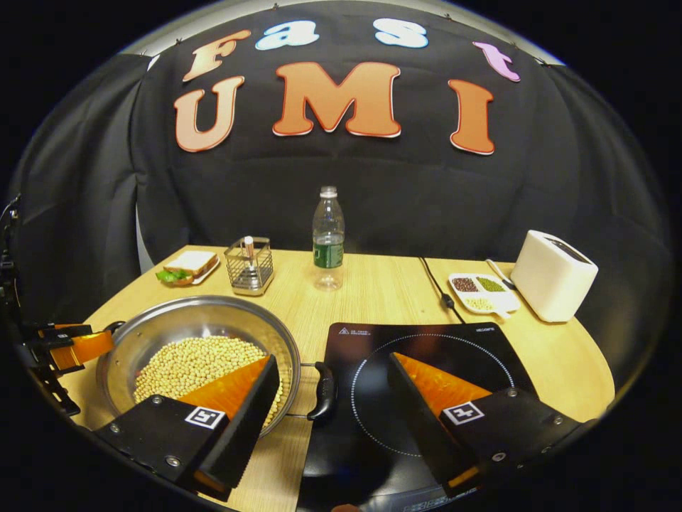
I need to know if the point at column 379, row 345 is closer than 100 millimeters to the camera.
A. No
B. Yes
A.
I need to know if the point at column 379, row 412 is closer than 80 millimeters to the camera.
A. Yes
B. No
B.
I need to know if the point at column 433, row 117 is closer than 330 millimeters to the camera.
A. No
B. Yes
A.
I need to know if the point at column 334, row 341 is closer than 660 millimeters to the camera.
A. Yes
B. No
A.
